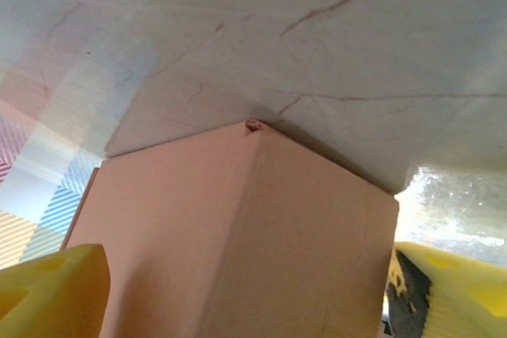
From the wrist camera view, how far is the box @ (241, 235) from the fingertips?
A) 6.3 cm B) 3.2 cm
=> B)
